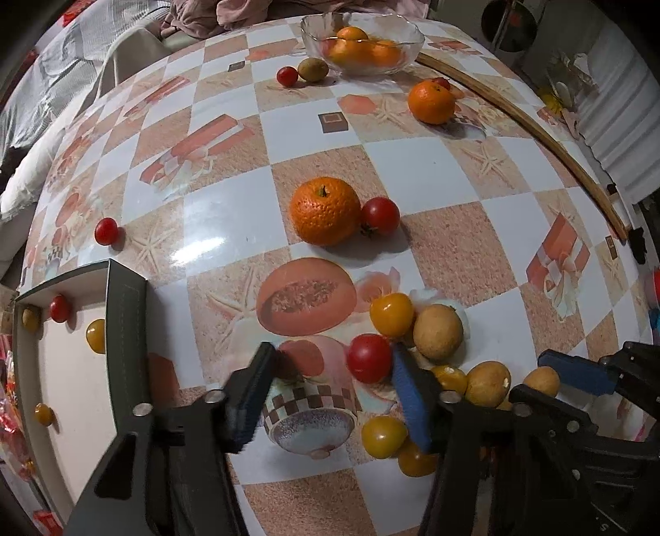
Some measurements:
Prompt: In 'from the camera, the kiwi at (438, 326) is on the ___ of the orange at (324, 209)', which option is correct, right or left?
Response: right

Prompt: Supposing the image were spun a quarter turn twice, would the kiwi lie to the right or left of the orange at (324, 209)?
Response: left

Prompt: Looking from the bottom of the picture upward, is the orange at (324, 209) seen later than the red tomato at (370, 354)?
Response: yes

